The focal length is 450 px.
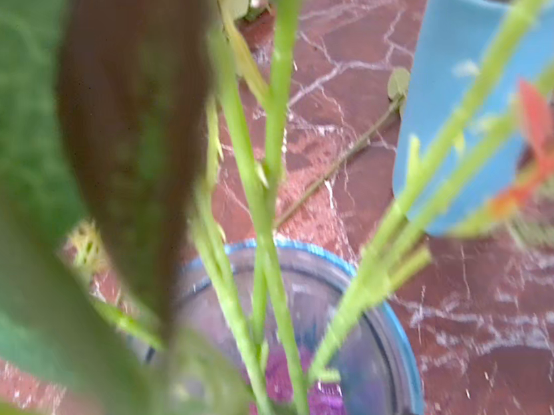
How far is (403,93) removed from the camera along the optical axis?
463mm

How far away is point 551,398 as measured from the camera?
32.5cm

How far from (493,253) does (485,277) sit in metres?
0.022

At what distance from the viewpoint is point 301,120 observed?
476mm

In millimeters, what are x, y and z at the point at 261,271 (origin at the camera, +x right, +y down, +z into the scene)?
(-5, 19, 149)

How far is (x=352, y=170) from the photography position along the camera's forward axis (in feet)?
1.436

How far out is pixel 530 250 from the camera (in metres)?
0.373

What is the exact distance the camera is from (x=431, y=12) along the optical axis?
0.243 m

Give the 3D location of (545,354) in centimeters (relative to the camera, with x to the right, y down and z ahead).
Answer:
(19.5, 9.9, 33.7)

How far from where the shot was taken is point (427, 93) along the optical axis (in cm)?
27.9

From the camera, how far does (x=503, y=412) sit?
32.5 centimetres

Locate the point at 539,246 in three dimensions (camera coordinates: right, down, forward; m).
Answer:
(0.213, 0.029, 0.374)

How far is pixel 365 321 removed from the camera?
0.152 m
